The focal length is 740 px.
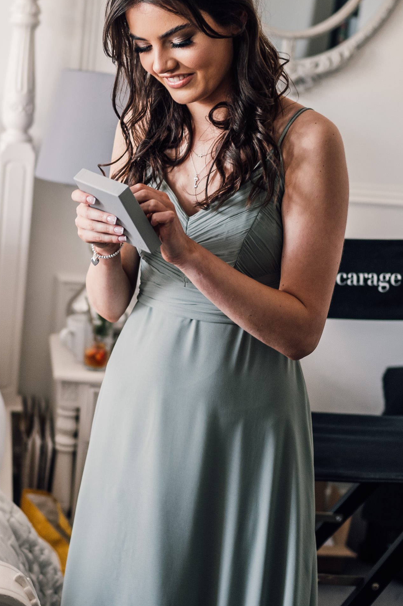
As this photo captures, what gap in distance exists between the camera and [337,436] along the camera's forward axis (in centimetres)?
178

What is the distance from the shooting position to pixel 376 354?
2693 millimetres

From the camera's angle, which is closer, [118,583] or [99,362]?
[118,583]

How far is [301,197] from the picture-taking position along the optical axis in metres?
1.03

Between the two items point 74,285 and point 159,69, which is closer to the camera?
point 159,69

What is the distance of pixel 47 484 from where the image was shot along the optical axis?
7.54ft

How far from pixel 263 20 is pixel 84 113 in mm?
786

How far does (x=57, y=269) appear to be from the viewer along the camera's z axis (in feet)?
8.15

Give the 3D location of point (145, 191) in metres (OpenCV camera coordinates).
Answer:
(-0.07, -0.14, 0.93)

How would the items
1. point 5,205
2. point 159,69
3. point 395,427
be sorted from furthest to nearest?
point 5,205
point 395,427
point 159,69

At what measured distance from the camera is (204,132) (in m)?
1.15

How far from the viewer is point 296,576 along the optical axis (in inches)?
43.6

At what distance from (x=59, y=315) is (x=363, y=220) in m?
1.12

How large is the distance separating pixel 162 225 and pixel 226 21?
1.05ft

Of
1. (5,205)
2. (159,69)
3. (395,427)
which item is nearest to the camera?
(159,69)

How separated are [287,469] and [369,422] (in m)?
0.85

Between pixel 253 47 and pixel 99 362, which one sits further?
pixel 99 362

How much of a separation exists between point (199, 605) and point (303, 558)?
0.57 feet

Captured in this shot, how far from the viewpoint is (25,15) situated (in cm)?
219

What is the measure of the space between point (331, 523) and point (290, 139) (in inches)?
41.8

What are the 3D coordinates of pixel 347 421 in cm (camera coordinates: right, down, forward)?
(38, 31, 189)

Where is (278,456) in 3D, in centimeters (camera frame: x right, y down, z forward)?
(11, 23, 108)

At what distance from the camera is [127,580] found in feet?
3.62
